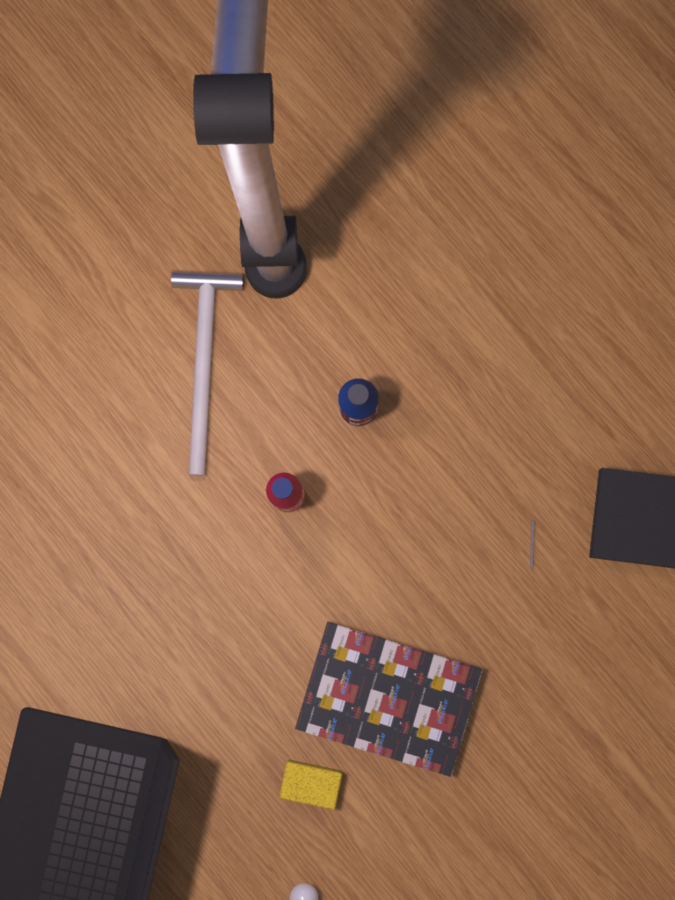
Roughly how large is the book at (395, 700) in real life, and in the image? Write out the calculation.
Actual span ~ 24.3 cm
Edges: (311, 675), (466, 722)
Apparent span = sqrt((466 - 311)**2 + (722 - 675)**2) = 162 px
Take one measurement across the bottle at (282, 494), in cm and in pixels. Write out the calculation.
Actual span ~ 5.0 cm
Edges: (273, 504), (297, 480)
Apparent span = sqrt((297 - 273)**2 + (504 - 480)**2) = 34 px
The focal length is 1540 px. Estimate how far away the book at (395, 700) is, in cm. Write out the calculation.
Distance from the camera = focal length * actual span / apparent span = 1540 * 24.3 / 162 = 231.0 cm
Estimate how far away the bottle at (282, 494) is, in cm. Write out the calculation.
Distance from the camera = focal length * actual span / apparent span = 1540 * 5.0 / 34 = 226.5 cm
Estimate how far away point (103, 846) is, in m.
2.33
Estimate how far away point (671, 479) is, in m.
2.34
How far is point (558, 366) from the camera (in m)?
2.39
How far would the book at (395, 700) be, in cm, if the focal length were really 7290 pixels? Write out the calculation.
Distance from the camera = focal length * actual span / apparent span = 7290 * 24.3 / 162 = 1093.5 cm
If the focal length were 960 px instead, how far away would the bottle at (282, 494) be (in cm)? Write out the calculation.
Distance from the camera = focal length * actual span / apparent span = 960 * 5.0 / 34 = 141.2 cm
